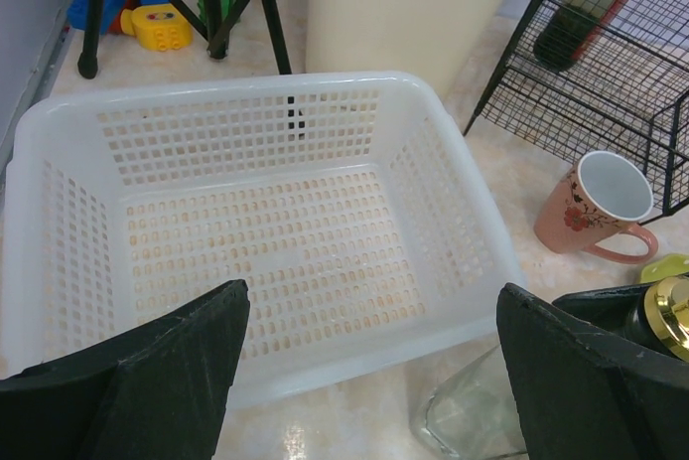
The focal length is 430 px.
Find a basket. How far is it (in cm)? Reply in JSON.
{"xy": [269, 229], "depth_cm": 42.5}
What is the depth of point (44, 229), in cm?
29.3
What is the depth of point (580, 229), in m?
0.428
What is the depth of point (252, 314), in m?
0.383
